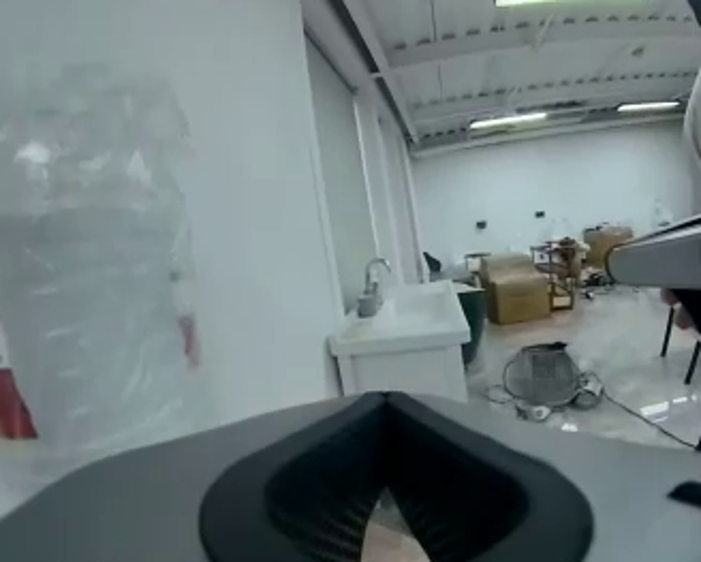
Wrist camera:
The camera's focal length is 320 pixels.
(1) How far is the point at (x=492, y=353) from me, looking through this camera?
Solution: That's 2.63 metres.
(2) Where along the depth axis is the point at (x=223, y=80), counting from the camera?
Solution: Roughly 0.73 metres.
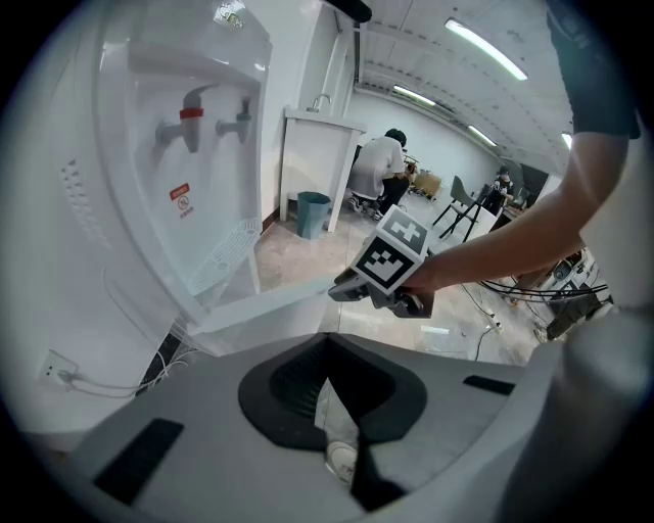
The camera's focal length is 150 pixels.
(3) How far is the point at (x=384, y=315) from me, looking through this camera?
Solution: That's 0.77 metres.
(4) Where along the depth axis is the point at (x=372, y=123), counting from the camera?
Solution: Roughly 3.46 metres.
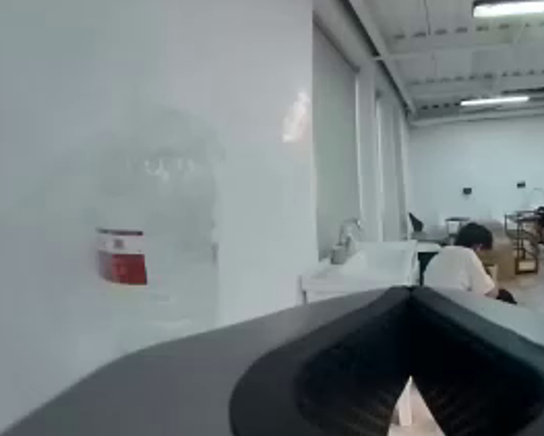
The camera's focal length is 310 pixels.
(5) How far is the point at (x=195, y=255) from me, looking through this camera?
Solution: That's 0.69 metres.
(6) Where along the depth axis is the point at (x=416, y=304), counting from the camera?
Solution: Roughly 0.10 metres.
